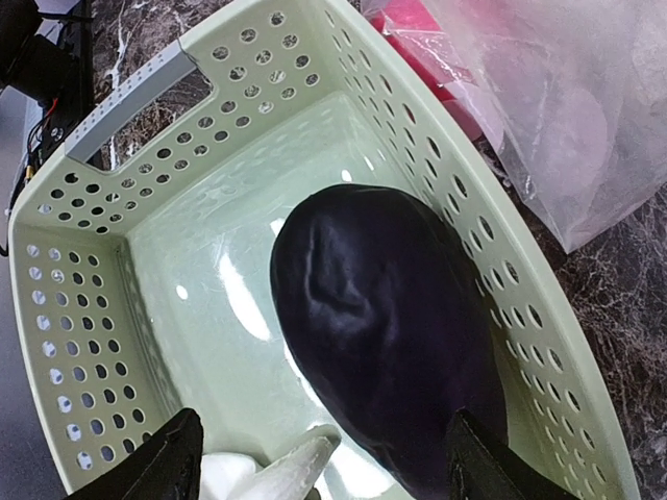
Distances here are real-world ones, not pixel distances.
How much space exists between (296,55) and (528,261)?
0.141m

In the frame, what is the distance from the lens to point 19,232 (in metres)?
0.150

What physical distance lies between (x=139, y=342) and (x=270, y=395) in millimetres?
95

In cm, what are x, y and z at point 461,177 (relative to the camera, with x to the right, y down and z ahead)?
(3.9, -2.1, 9.5)

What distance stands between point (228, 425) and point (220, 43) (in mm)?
193

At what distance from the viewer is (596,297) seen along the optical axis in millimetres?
140

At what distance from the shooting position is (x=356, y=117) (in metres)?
0.185

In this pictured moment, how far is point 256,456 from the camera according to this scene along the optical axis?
170mm

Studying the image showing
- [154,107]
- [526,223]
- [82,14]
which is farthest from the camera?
[82,14]

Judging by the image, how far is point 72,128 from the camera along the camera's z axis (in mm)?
261

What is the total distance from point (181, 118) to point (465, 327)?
0.159 m

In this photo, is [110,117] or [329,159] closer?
[110,117]

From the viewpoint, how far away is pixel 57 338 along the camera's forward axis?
0.490ft

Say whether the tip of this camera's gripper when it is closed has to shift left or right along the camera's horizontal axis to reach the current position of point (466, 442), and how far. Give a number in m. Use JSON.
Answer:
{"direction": "right", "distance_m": 0.037}

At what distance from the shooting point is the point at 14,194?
285 mm

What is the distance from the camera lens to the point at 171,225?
0.688 feet

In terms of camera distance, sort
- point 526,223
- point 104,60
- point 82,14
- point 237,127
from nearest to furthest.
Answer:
point 526,223, point 237,127, point 104,60, point 82,14

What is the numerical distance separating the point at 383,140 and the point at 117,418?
0.677 ft

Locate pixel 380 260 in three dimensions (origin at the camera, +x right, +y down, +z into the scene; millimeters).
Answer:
(16, 3, 101)

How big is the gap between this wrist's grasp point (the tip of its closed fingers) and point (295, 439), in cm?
8.7

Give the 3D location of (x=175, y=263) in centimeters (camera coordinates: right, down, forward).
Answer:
(-9.0, 0.7, 20.4)

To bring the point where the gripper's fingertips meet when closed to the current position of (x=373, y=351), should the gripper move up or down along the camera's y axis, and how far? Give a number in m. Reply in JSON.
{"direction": "up", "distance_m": 0.023}

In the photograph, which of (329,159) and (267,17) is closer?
(267,17)

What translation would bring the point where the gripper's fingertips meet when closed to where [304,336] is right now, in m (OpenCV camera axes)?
(-0.006, -0.025, 0.014)

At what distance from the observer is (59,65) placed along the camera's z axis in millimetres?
261

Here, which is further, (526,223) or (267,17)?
(526,223)

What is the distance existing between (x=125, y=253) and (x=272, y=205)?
0.113 meters
